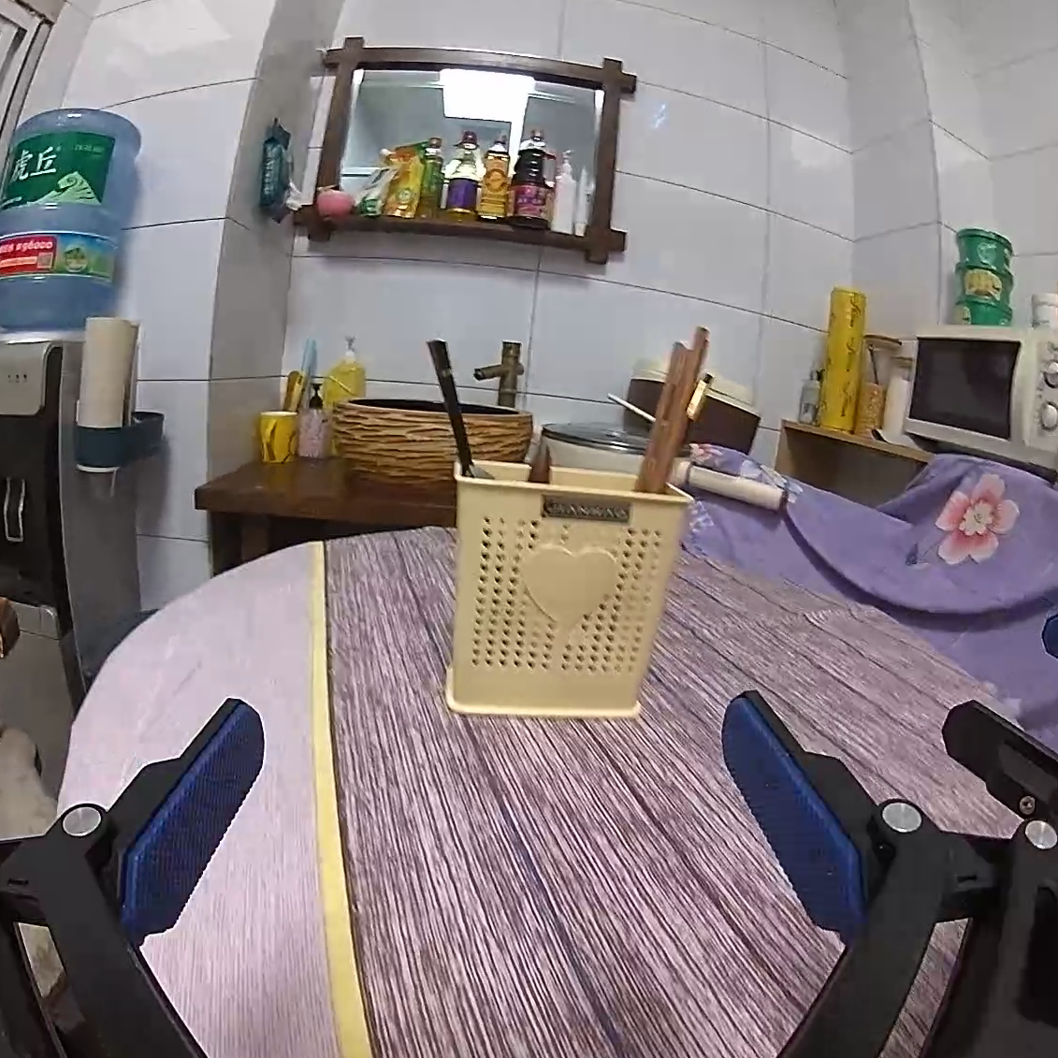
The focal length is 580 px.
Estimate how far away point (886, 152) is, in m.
1.015
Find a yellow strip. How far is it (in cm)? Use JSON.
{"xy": [346, 988], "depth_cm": 16.2}
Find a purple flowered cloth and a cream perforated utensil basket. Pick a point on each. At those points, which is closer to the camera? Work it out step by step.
Purple flowered cloth: at (980, 549), depth ≈ 64.7 cm
Cream perforated utensil basket: at (565, 566), depth ≈ 33.6 cm
Compare the depths: 33.6 < 64.7
Closer: cream perforated utensil basket
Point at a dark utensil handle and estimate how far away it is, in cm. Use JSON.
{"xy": [435, 346], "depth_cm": 35.2}
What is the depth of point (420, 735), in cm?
33.4
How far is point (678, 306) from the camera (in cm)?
129.7
